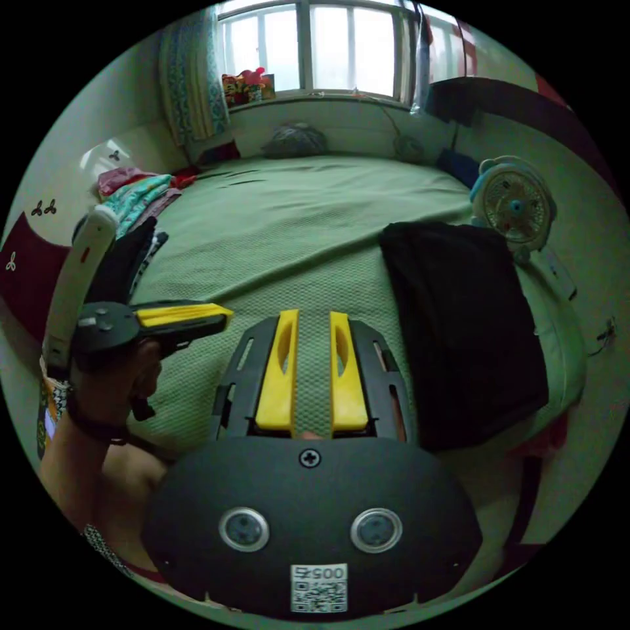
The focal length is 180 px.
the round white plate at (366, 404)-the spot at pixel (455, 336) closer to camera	no round white plate visible
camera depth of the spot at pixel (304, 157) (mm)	1026
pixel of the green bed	(308, 217)
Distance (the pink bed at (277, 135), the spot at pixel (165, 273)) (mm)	can't see any pink bed
